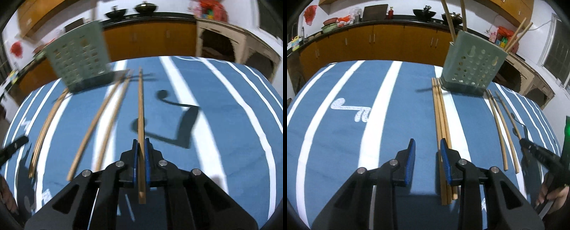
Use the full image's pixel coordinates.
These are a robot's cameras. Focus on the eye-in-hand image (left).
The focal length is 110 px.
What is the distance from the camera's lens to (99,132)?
0.498ft

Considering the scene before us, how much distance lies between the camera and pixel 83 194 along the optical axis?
0.04 metres

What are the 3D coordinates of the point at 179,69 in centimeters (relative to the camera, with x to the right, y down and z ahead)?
(9.4, -11.3, 24.4)

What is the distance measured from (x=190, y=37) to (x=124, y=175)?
1504 millimetres

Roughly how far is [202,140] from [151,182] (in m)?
0.10

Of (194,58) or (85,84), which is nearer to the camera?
(85,84)

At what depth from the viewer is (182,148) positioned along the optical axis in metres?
0.12

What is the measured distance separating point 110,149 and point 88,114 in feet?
0.28

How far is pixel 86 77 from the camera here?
21.5cm

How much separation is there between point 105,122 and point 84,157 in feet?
0.21

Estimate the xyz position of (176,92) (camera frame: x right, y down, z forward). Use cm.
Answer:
(6.4, -4.0, 18.8)

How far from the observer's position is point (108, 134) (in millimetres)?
147

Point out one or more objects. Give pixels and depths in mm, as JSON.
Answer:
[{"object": "desk", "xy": [221, 123], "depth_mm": 134}, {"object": "green holder", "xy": [77, 58], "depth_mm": 176}, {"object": "single wooden chopstick", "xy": [141, 113], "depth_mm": 160}]

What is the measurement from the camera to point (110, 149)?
0.13 meters

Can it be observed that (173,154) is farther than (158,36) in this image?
No

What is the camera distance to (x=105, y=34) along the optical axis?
0.98m

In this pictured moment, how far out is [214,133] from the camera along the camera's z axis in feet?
0.41

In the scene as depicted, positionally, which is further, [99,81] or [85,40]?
[99,81]
